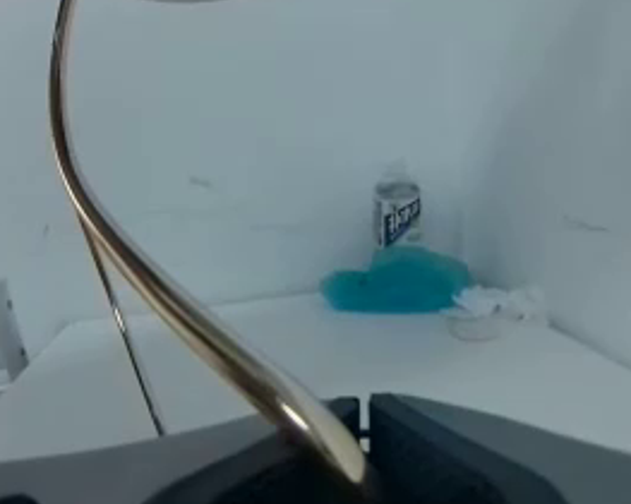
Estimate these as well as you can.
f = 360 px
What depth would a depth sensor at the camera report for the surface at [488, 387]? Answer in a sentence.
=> From the viewpoint of this photo, the surface at [488, 387] is 28.2 cm away.
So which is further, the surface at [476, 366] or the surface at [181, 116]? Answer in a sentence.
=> Seen from the camera, of the surface at [476, 366] and the surface at [181, 116] the further one is the surface at [181, 116].
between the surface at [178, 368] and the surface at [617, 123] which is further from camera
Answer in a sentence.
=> Of the pair the surface at [178, 368] and the surface at [617, 123], the one farther out is the surface at [178, 368].
